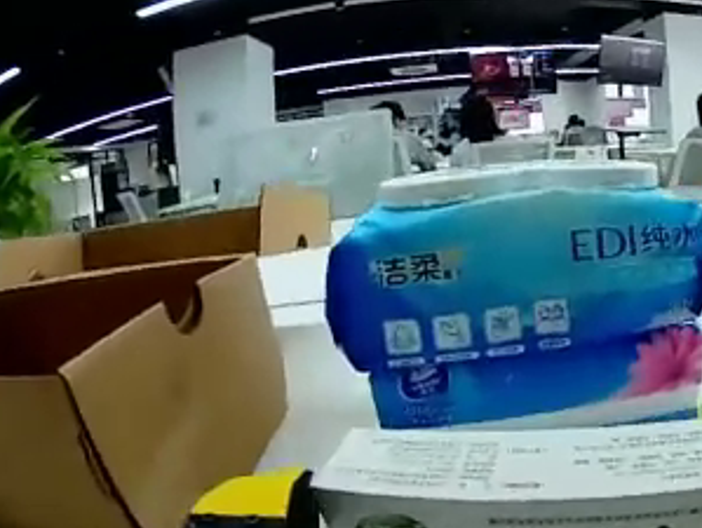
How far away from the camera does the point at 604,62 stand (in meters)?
2.91

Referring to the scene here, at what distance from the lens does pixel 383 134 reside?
1153 mm

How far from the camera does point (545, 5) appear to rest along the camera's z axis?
4.50 metres

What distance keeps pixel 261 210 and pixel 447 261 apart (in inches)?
5.74

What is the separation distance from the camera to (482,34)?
4862 mm

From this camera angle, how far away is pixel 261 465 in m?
0.23

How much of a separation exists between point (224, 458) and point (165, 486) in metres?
0.05

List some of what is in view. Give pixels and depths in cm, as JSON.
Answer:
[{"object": "soft blue tissue pack", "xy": [517, 310], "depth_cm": 16.3}]

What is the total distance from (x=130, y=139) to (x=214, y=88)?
46.29 inches

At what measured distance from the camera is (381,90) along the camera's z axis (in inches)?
198.65

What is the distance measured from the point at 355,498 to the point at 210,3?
4.88 metres

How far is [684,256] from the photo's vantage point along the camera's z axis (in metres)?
0.14

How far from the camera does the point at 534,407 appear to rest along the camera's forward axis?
172 millimetres

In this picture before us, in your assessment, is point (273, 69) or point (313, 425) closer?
point (313, 425)

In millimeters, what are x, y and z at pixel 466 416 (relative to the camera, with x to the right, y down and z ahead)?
(41, 58, 178)

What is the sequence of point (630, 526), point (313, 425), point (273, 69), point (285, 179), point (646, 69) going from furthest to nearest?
1. point (273, 69)
2. point (646, 69)
3. point (285, 179)
4. point (313, 425)
5. point (630, 526)

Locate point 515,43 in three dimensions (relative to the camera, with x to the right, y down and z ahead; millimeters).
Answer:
(1638, -2430, 4811)

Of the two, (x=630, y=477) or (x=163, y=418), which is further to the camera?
(x=163, y=418)
